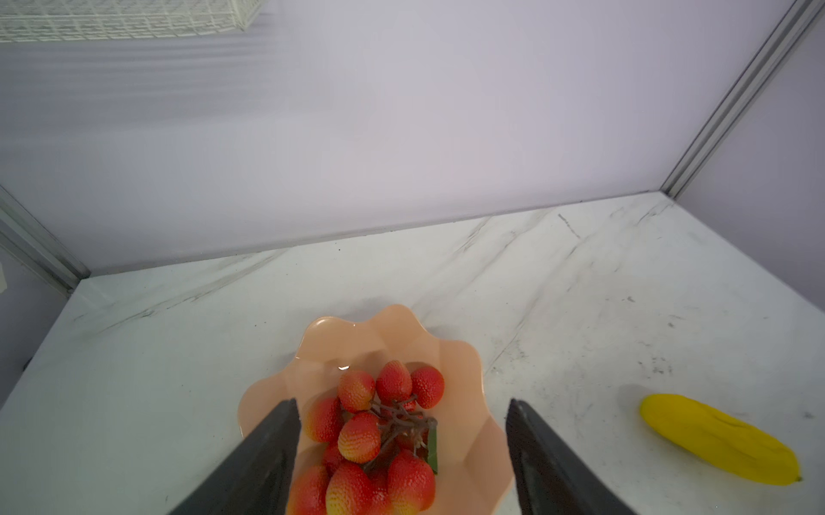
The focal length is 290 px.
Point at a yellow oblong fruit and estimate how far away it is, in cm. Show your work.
Pixel: (719, 440)
Edge pixels: (710, 463), (732, 417)
Size in pixels = √((732 - 710)² + (463 - 417)²) = 51 px
Actual size ≈ 5.0 cm
Depth = focal length · actual size / size in pixels = 290 · 5.0 / 51 = 28.4 cm
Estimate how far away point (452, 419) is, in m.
0.302
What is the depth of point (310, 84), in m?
0.381
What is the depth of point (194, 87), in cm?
35.7
